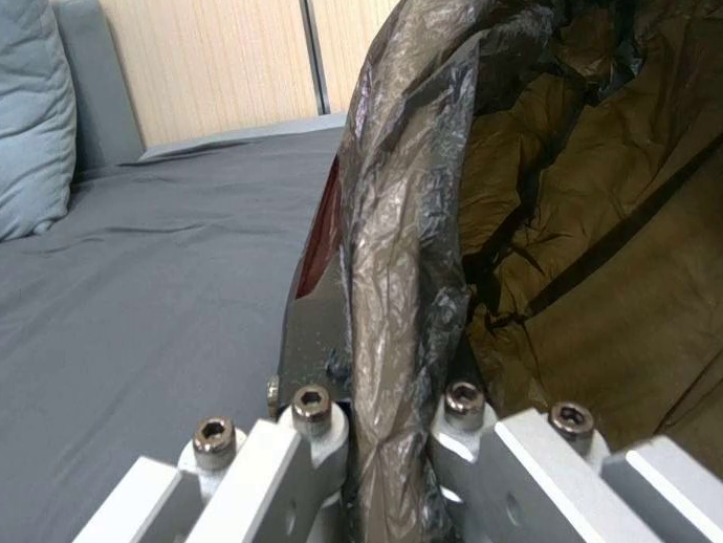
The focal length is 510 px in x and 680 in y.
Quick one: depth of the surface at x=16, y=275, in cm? 71.5 centimetres
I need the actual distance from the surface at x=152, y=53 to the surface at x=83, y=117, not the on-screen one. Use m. 0.186 metres
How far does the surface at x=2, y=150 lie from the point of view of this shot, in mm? 877 millimetres
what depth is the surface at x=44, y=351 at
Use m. 0.528 metres
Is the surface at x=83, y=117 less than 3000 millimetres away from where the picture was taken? Yes
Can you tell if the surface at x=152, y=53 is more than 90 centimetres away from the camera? Yes
